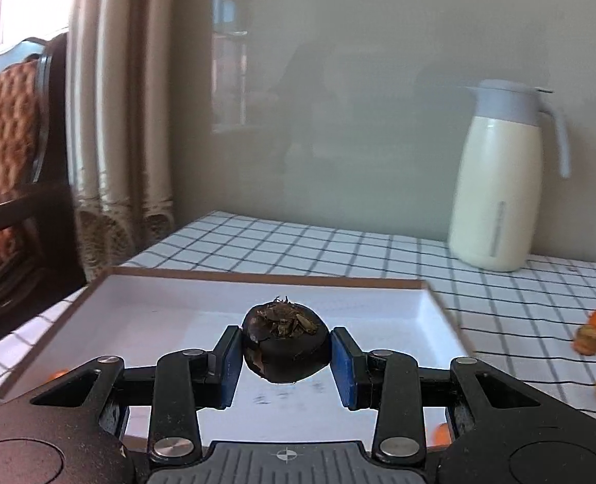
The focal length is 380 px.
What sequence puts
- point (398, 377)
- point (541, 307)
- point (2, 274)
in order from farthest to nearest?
point (2, 274)
point (541, 307)
point (398, 377)

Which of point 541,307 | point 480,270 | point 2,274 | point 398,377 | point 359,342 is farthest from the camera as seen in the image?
point 2,274

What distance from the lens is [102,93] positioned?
57.2 centimetres

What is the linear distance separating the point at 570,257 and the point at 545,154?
0.638 ft

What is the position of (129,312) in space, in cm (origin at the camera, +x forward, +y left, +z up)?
(36.8, 17.4, -7.3)

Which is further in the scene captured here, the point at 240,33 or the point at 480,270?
the point at 240,33

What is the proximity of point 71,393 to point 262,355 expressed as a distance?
2.94 inches

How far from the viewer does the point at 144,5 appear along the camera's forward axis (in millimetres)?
565

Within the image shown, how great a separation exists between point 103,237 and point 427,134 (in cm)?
60.7

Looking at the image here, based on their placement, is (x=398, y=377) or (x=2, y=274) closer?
(x=398, y=377)

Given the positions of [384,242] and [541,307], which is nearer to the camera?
[541,307]

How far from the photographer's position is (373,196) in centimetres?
65.5

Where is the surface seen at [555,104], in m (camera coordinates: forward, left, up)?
(0.513, -0.435, 0.231)

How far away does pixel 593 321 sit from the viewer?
33.5cm

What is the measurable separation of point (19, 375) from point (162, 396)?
21.9 centimetres

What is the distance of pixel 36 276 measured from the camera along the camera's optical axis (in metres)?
0.661

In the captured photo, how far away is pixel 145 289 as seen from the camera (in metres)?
0.373

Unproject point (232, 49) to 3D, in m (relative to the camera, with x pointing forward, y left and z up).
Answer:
(0.643, 0.120, 0.357)

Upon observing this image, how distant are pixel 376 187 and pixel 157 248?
37.3 cm

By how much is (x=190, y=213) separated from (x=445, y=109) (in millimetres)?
524

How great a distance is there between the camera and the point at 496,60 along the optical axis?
0.524m

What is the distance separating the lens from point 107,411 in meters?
0.071

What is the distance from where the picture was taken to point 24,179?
2.125ft
